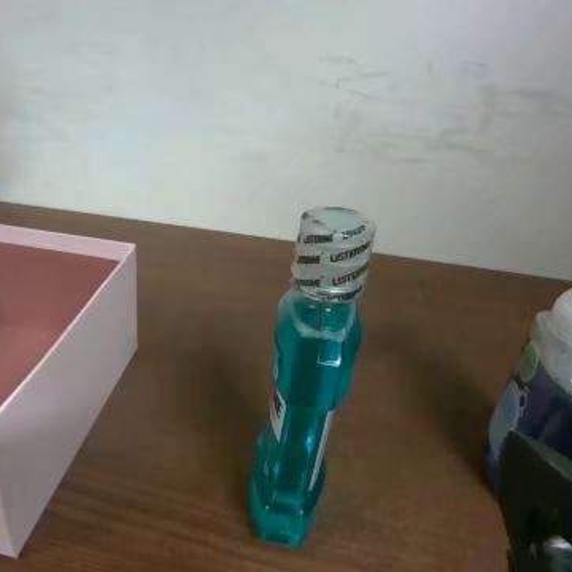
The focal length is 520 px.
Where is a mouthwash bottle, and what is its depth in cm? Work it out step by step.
Pixel: (318, 332)
Edges: (273, 370), (350, 382)
Apparent size = √((350 − 273)² + (382 − 370)²) = 78 px
Physical size ≈ 3.3 cm
Depth = focal length × physical size / apparent size = 520 × 3.3 / 78 = 22.0 cm
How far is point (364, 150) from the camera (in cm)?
56.3
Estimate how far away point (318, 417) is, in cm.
22.6
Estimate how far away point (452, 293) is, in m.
0.541
